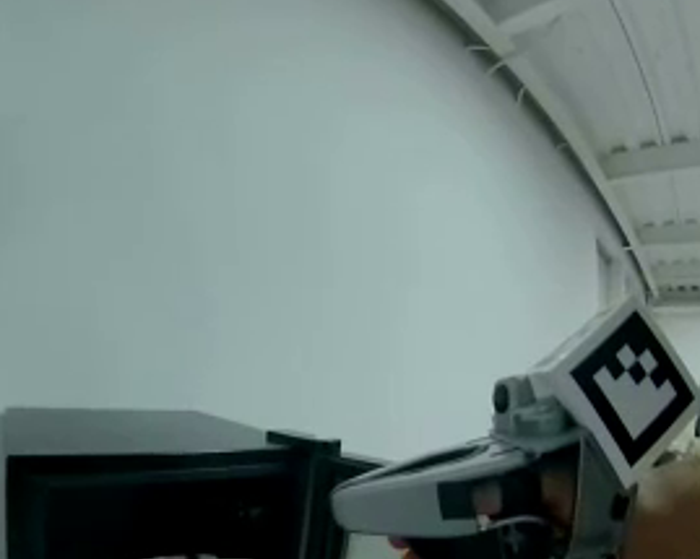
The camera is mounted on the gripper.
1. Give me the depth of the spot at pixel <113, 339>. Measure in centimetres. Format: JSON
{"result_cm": 61.6}
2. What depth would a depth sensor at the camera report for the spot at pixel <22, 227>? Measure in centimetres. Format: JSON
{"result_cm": 52.2}
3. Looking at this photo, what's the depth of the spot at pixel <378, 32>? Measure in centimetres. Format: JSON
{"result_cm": 145.8}
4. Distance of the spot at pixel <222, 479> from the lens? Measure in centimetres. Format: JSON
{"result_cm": 38.7}
